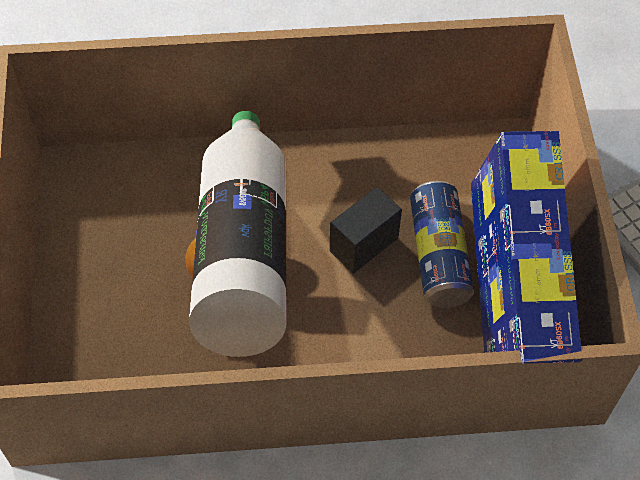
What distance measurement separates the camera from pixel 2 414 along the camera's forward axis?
103.5 cm

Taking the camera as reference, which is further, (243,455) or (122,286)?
(122,286)

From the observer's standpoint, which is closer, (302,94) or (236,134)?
(236,134)

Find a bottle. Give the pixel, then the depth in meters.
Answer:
(240, 243), 1.060 meters

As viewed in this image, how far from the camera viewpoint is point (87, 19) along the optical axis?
144.8 centimetres

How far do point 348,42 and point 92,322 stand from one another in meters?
0.404

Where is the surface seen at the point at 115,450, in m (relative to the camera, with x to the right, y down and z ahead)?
(-0.201, 0.207, 1.133)

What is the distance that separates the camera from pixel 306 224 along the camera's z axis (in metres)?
1.293

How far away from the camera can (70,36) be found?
143.4cm

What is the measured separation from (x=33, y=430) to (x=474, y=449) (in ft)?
1.421

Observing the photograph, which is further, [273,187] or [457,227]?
[457,227]

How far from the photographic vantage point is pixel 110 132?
1332 millimetres

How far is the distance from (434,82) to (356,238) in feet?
0.709

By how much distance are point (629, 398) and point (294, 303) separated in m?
0.364

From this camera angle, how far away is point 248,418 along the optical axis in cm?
108.9

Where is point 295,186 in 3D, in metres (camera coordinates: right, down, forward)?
(-0.028, -0.061, 1.319)

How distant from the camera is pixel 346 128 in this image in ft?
4.465

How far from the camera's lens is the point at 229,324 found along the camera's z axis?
3.429ft
